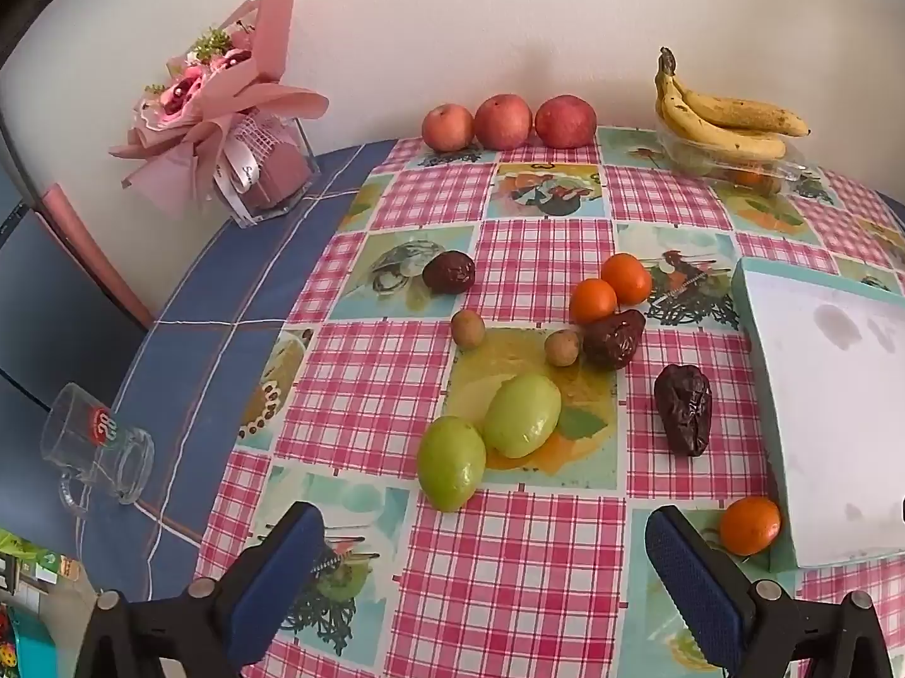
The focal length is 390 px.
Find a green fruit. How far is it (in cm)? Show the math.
Pixel: (525, 407)
Edges: (499, 451), (546, 377)
Apparent span = √((546 − 499)² + (451 − 377)²) = 88 px
Real span ≈ 4.9 cm
Distance = focal length × real span ÷ apparent span = 390 × 4.9 ÷ 88 = 21.7 cm
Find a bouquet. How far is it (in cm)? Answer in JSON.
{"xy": [220, 125], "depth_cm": 24.5}
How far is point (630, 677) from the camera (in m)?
0.152
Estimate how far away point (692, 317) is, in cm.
25.9
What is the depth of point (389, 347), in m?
0.290
